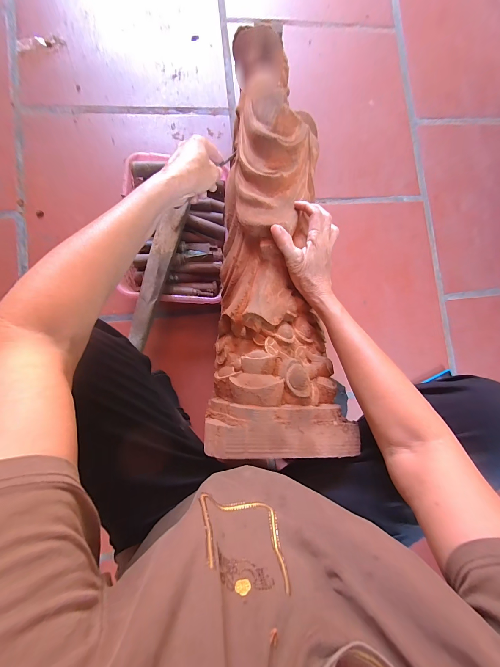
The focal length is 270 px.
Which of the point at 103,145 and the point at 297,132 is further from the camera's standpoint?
the point at 103,145

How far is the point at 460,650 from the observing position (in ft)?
0.51

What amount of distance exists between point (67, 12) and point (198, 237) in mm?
690

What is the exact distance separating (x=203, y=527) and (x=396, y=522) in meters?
0.29

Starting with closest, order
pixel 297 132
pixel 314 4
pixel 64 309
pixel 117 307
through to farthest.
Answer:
pixel 64 309 < pixel 297 132 < pixel 117 307 < pixel 314 4

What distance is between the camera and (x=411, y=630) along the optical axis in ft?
0.56

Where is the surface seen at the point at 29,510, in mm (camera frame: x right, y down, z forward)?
(-105, 84, 127)

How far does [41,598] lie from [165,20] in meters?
1.10

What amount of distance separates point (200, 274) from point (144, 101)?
19.26 inches

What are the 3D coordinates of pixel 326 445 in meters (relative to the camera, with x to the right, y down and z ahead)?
(0.104, 0.153, 0.365)

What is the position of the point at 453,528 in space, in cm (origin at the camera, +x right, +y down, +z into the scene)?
(16.4, 15.7, 21.5)

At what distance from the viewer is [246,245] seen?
443mm

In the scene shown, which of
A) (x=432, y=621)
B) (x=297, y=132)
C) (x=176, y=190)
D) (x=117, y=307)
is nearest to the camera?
(x=432, y=621)

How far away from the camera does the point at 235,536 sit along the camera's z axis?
8.60 inches

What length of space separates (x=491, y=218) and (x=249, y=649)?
3.500 ft

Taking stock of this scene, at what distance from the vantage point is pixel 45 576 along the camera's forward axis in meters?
0.11

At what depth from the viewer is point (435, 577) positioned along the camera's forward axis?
202 millimetres

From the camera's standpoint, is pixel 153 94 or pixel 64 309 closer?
pixel 64 309

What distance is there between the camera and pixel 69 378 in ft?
0.77

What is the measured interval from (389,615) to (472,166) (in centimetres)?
106.9

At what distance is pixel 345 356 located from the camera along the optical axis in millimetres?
358

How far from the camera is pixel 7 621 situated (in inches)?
3.81

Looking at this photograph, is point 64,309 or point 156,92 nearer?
point 64,309
